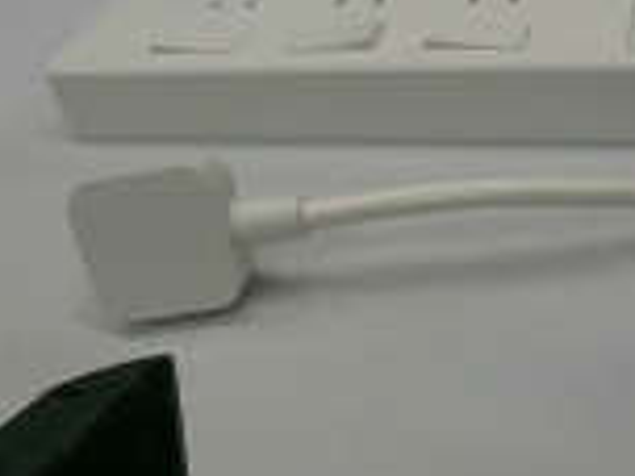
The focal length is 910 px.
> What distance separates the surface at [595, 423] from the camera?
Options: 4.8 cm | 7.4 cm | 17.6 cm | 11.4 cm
17.6 cm
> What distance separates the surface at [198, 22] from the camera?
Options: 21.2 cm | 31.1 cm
31.1 cm
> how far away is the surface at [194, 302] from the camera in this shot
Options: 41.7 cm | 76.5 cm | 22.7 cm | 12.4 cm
22.7 cm
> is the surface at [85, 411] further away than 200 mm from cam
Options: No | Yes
No
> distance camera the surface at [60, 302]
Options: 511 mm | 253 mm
253 mm
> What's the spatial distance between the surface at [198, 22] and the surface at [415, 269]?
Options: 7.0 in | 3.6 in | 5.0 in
5.0 in
